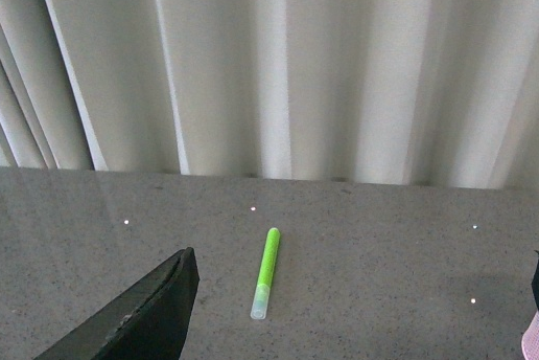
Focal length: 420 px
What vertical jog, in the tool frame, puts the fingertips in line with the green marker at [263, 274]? Down: 0.257m.
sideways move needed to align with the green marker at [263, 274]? Left: 0.075m.
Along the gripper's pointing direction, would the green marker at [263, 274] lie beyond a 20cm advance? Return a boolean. True
